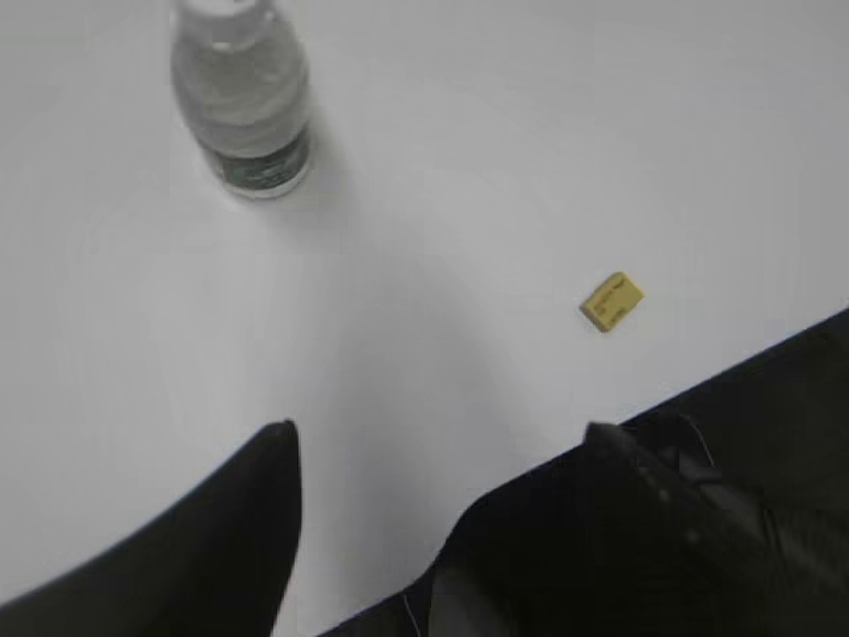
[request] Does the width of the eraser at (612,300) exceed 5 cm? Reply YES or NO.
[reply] NO
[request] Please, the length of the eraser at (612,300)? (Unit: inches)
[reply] Around 1.3 in, longest side.
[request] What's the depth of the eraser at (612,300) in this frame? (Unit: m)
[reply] I'd say 0.386 m.
